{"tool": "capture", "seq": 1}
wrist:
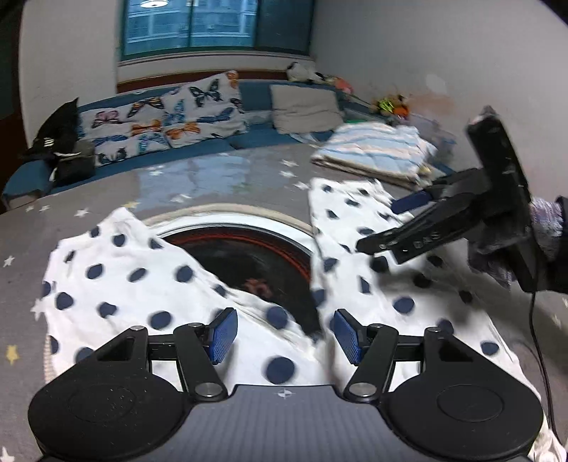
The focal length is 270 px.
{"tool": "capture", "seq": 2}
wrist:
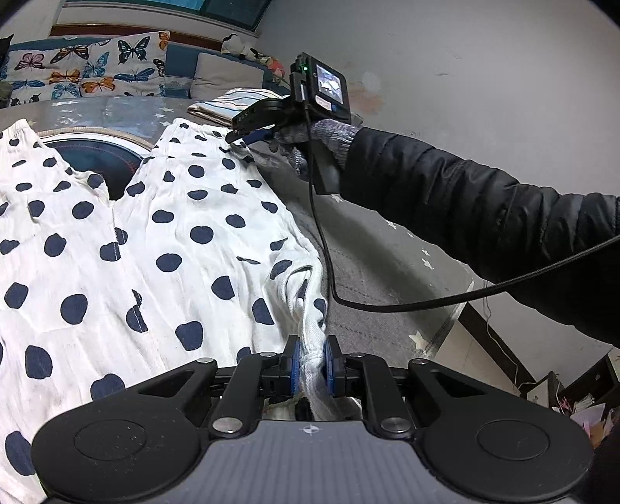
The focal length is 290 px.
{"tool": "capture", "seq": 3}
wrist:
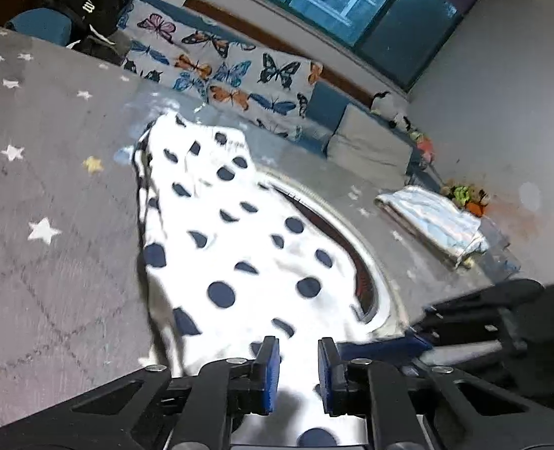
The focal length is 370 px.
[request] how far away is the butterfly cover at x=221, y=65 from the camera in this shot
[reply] approx. 1.815 m
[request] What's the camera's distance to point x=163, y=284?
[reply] approx. 0.214 m
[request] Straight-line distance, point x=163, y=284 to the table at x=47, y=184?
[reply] approx. 0.134 m
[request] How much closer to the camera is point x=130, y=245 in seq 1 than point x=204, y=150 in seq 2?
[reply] 0.110 m
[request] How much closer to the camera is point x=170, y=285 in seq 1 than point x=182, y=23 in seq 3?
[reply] 1.467 m
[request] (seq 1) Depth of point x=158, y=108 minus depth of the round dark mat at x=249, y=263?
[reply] approx. 1.125 m
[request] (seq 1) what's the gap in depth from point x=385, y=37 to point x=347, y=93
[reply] approx. 0.500 m
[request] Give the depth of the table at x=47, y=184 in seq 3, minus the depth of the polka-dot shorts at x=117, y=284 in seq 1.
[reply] 0.034 m
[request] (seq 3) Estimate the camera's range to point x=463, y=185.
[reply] approx. 2.370 m
